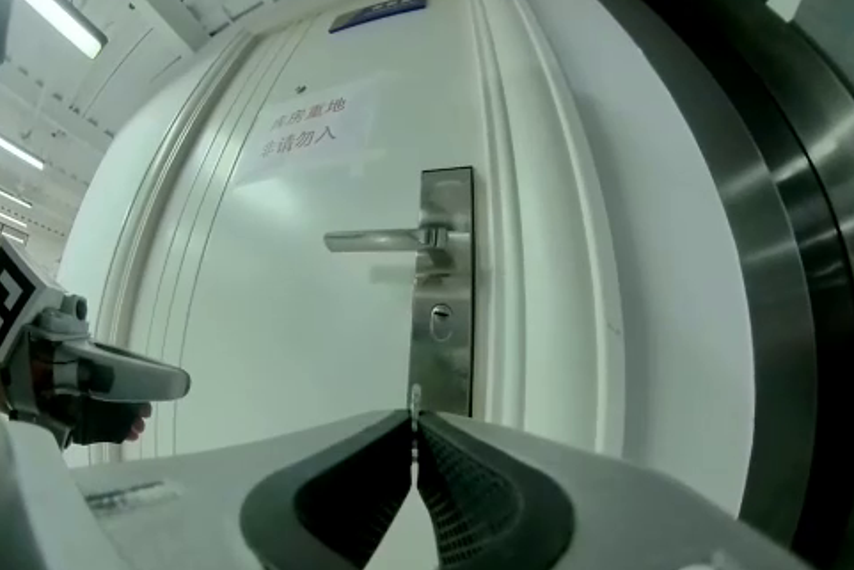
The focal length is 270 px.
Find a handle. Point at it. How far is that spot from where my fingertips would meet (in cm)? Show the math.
Where the fingertips would meet: pixel (400, 398), depth ~ 10.7 cm
Handle: pixel (393, 238), depth ~ 26.4 cm
Forward = object depth - fingertip depth = 26.4 - 10.7 = 15.7 cm
Right of the fingertips ~ -1.7 cm
Down from the fingertips ~ -8.6 cm
Straight-line distance = sqrt(forward**2 + right**2 + down**2) = sqrt(15.7**2 + (-1.7)**2 + (-8.6)**2) = 18.0 cm
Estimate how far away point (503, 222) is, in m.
0.271
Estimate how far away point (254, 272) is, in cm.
38.7
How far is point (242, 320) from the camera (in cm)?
36.6
